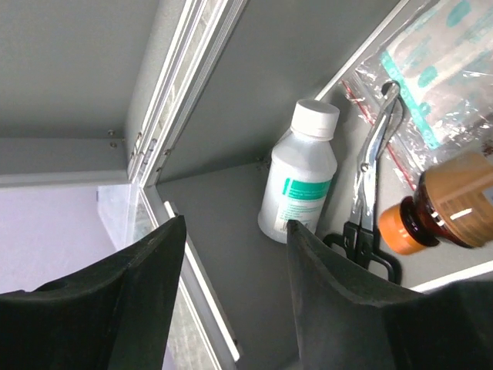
The forward distance from the fingertips along the gripper's pointing direction to the scissors at column 360, row 238 is 4.2cm.
From the hand's current position, the scissors at column 360, row 238 are to the right.
